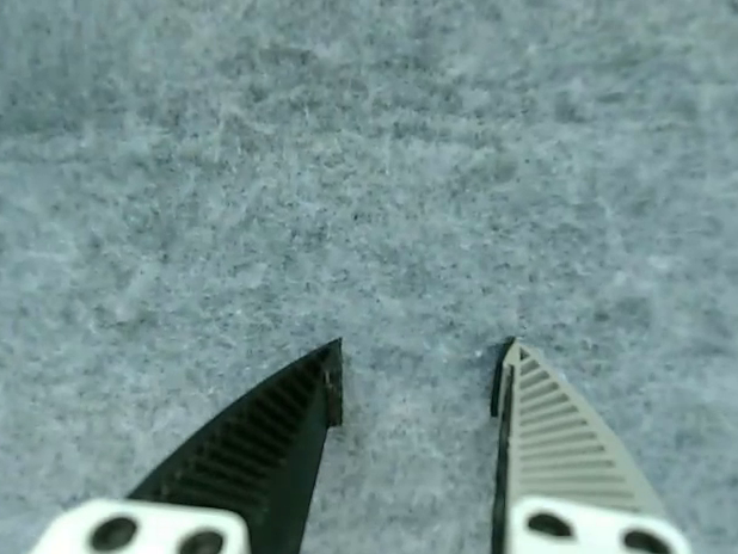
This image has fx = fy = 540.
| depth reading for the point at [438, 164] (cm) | 11.3 |
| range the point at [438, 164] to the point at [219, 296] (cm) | 5.7 |
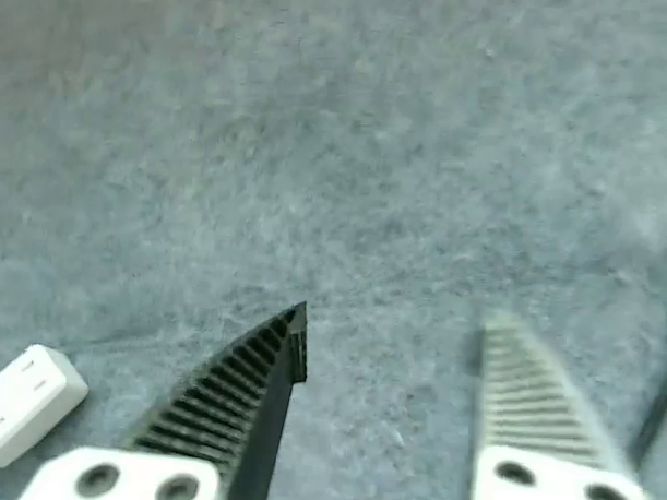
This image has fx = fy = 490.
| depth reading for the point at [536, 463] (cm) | 7.4 |
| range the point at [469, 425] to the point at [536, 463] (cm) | 12.8 |
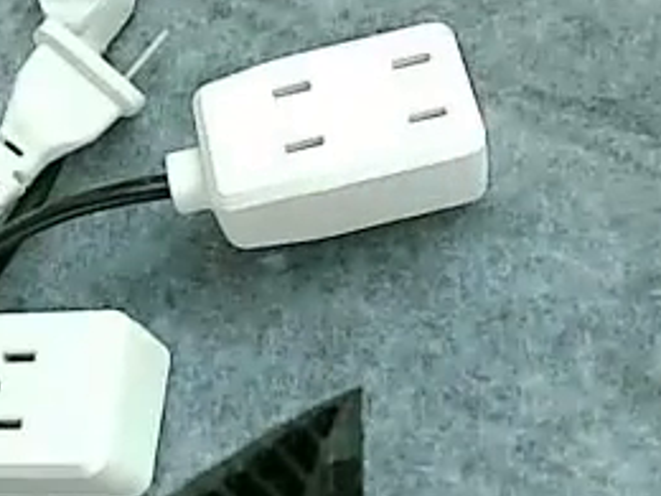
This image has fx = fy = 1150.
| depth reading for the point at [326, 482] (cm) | 11.9 |
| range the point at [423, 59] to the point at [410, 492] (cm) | 7.4 |
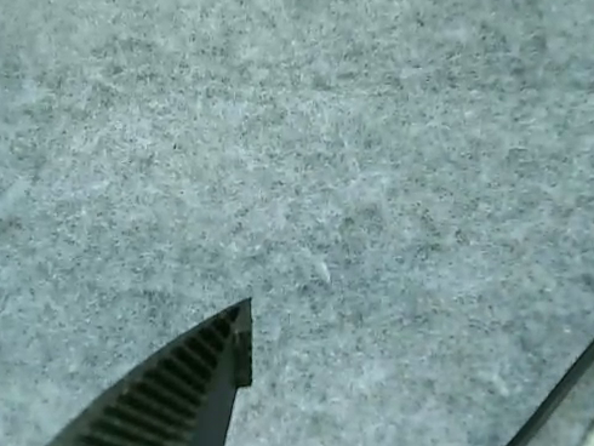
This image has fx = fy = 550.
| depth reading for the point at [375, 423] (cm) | 15.1 |
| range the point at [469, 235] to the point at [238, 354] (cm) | 7.7 |
